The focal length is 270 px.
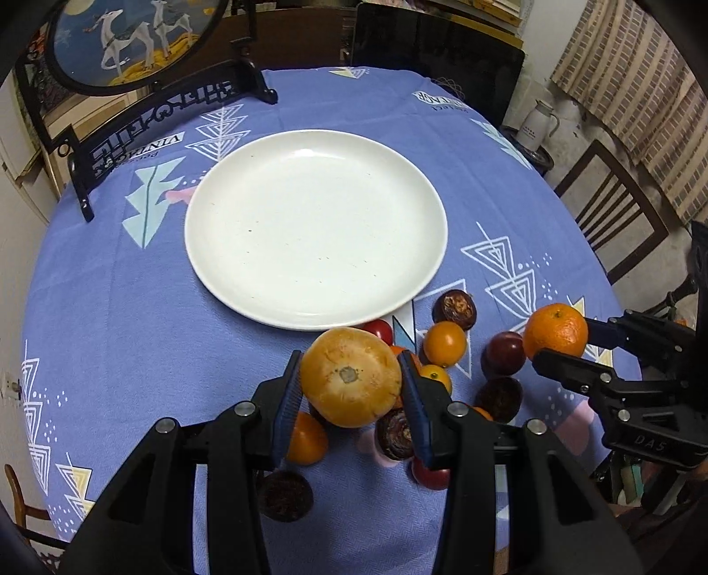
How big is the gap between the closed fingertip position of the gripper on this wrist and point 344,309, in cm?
9.5

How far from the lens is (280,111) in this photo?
1.253 feet

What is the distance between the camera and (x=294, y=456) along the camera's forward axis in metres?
0.153

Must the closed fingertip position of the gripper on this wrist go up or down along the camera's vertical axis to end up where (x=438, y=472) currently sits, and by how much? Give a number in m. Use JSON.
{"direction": "down", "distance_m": 0.090}

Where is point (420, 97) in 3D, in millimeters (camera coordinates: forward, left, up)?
(434, -140, 389)

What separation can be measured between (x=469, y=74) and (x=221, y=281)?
1.656 metres

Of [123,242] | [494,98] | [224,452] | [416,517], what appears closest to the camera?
[224,452]

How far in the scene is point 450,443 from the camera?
0.216 ft

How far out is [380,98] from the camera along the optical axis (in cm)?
43.0

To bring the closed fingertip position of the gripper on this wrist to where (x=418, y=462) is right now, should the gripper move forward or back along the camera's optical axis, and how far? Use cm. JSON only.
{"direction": "forward", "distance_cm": 2.9}

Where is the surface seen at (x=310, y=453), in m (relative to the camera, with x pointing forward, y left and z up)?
(0.154, 0.026, -0.106)

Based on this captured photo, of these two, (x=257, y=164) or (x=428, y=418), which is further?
(x=257, y=164)

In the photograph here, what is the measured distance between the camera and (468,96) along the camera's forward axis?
3.600 ft

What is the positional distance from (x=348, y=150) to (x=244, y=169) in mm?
129

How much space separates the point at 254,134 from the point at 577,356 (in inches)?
17.65

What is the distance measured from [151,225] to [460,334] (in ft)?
1.116

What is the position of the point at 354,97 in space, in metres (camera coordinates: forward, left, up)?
(0.424, -0.008, 0.367)

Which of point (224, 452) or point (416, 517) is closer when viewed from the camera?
point (224, 452)

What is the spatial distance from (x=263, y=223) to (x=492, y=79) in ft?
5.704

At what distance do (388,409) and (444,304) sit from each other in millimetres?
146

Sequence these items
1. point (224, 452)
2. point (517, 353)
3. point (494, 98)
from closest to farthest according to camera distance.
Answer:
point (224, 452), point (517, 353), point (494, 98)

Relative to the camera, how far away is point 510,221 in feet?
1.036

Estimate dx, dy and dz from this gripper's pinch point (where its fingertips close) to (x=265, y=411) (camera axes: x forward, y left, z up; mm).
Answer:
(-52, 27, -4)

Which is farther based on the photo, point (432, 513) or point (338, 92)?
point (338, 92)

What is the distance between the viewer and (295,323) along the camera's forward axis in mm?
188

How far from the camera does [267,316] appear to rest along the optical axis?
190 millimetres

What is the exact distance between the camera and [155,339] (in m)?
0.197
